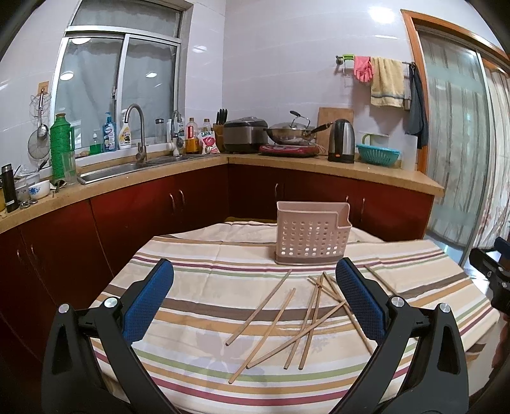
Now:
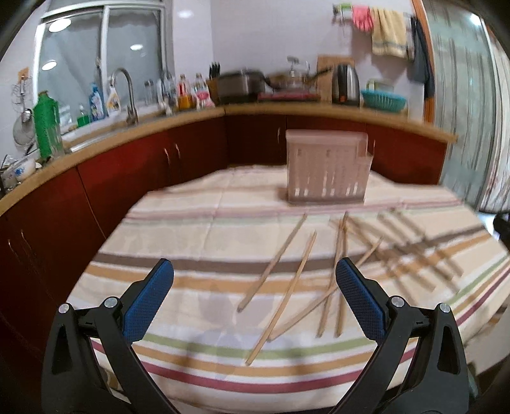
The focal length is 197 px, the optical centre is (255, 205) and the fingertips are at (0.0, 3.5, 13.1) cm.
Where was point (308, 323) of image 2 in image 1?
[278, 358]
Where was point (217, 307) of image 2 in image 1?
[210, 341]
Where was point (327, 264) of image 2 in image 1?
[300, 316]
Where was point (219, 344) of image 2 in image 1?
[209, 367]
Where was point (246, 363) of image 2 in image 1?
[229, 382]
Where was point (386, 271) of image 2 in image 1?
[352, 322]
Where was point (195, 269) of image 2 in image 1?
[195, 311]
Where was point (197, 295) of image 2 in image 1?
[195, 331]
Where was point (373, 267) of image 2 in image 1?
[340, 319]
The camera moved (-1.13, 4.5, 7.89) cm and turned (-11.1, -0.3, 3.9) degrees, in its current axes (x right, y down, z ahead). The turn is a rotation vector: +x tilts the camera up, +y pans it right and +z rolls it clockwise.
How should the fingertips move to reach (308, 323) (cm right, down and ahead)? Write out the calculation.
Match in image 1: (278, 358)
Lens distortion: significant, but it mostly cancels in the depth
Without the rotation = (278, 358) rotated by (11.1, 0.3, -3.9) degrees = (284, 303)
Shift in x = 284 - 308 = -24 px
Pixels from centre = 284 - 255 = 29 px
Depth = (focal length · move right - pixels from centre · move ahead) / shift = (197 · (-1.13) - 29 · 7.89) / (-24) = (-222.61 - 228.81) / (-24) = -451.42 / (-24) = 18.8 cm
Right of the camera ≈ 6.0 cm
Down from the camera ≈ 13.3 cm
Offset = (right, down, depth) - fingertips = (6.0, 13.3, 18.8) - (0.0, 3.5, 13.1) = (6.0, 9.8, 5.7) cm
Between the fingers? no
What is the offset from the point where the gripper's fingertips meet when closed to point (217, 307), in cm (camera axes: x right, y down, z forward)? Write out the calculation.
Match in image 1: (210, 341)
Lens distortion: too large to triangulate
Depth ≈ 22.4 cm
Right of the camera ≈ -4.9 cm
Down from the camera ≈ 13.0 cm
Offset = (right, down, depth) - fingertips = (-4.9, 13.0, 22.4) - (0.0, 3.5, 13.1) = (-4.9, 9.5, 9.3) cm
Between the fingers? no
